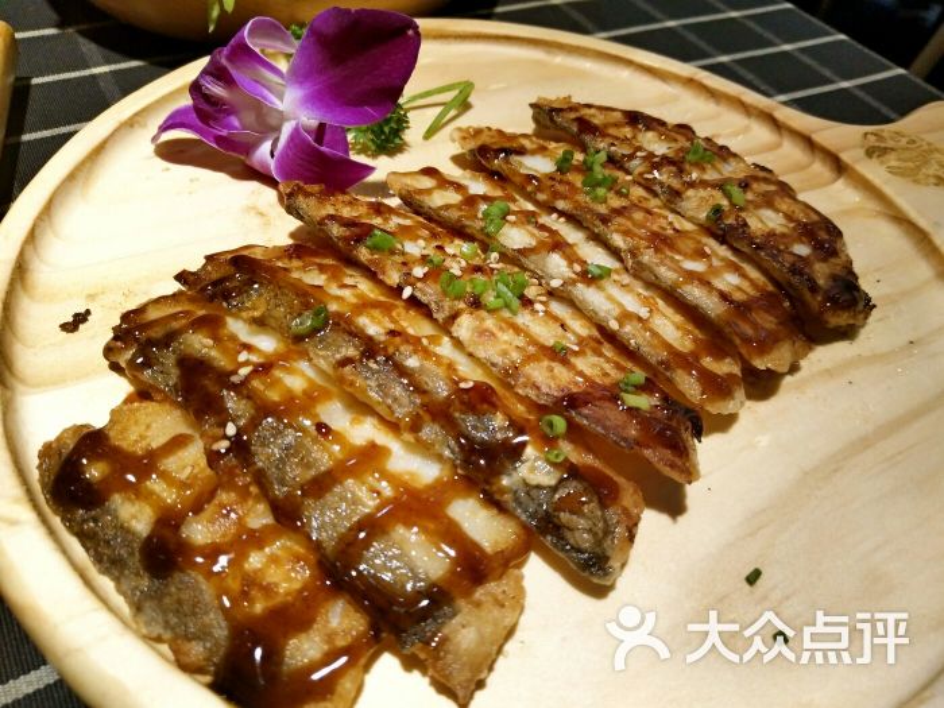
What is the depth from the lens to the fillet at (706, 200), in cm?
21.1
